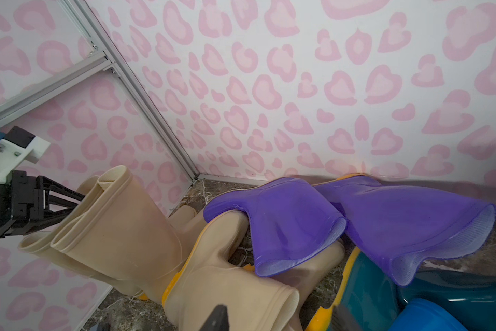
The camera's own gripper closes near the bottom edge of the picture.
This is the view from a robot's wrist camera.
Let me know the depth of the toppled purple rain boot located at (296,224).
roughly 42.2 cm
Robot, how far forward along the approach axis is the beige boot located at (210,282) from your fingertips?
roughly 21.4 cm
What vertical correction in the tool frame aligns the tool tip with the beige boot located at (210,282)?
down 22.0 cm
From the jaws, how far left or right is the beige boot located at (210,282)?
left 11.5 cm
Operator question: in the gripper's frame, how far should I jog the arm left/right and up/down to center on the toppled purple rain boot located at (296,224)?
right 3.3 cm, down 15.9 cm
